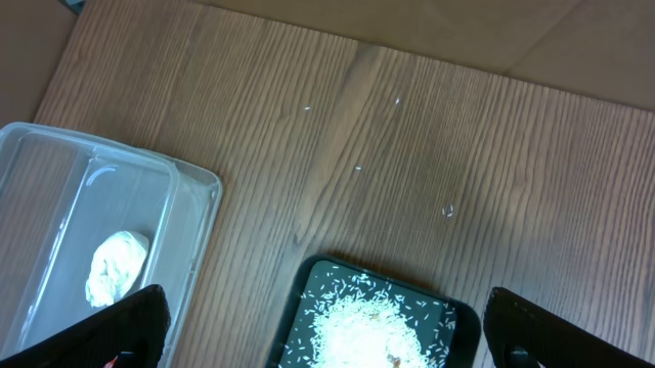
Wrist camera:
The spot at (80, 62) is 0.0 cm above the tabletop.
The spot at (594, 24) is 10.9 cm above the tabletop.
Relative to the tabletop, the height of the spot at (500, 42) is 5.8 cm.
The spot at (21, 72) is 2.8 cm above the tabletop.
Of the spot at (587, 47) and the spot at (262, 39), the spot at (587, 47) is higher.
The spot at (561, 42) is 7.8 cm above the tabletop.
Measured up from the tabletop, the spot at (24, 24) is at 4.6 cm.
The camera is 38.6 cm above the tabletop.
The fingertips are 28.7 cm off the tabletop.
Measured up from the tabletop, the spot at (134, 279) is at 3.0 cm.
